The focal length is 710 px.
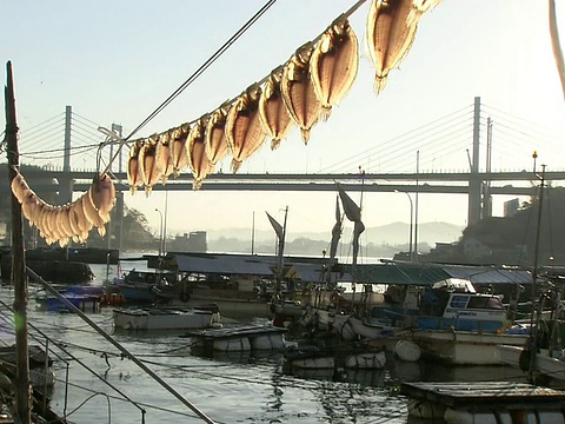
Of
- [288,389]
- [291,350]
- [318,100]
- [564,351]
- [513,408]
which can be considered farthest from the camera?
[291,350]

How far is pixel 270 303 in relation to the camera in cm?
4412

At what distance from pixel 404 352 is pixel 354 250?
6938 mm

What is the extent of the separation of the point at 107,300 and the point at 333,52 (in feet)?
153

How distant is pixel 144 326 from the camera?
35.0 meters

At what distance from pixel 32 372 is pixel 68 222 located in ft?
27.6

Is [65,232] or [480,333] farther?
[480,333]

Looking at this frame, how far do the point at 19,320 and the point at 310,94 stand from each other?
496 cm

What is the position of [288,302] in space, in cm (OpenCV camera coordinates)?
(39, 539, 4248)

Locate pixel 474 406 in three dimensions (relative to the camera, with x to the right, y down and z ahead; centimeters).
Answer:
(382, 386, 1411)

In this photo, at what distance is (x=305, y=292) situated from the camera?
152 ft

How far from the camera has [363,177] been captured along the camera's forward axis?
136ft

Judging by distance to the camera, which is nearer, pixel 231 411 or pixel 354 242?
pixel 231 411

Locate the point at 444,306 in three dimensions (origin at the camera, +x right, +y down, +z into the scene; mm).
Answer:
(6780, 3970, 29812)

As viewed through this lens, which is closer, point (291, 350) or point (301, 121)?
point (301, 121)

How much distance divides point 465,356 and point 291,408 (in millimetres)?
10554

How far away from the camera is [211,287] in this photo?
1945 inches

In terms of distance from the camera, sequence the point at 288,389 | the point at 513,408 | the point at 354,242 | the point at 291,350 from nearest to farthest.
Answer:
1. the point at 513,408
2. the point at 288,389
3. the point at 291,350
4. the point at 354,242

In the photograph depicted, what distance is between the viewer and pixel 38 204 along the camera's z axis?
910cm

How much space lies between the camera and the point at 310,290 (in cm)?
4456

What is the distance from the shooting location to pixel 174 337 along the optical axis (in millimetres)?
33716

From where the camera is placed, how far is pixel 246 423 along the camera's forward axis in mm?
17974

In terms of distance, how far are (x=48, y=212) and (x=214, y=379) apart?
15.6 metres
